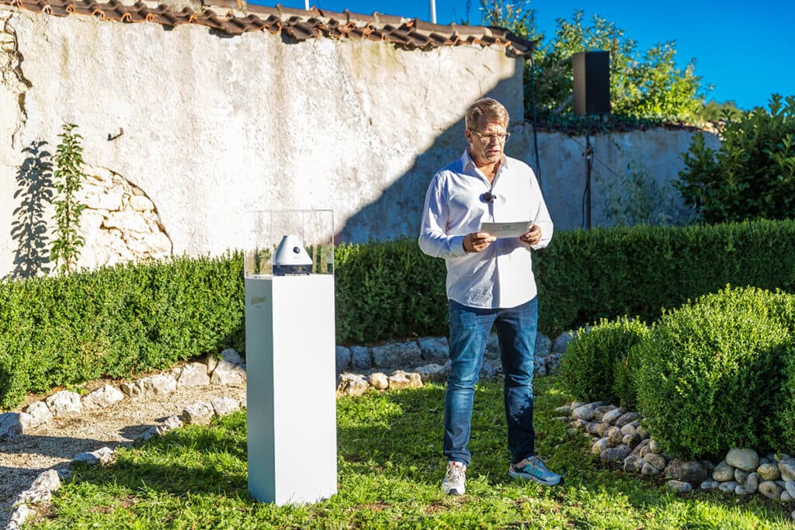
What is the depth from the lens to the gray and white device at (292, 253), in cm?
406.2
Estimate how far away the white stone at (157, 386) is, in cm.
712.9
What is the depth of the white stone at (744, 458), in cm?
426.6
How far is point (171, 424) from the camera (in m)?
5.773
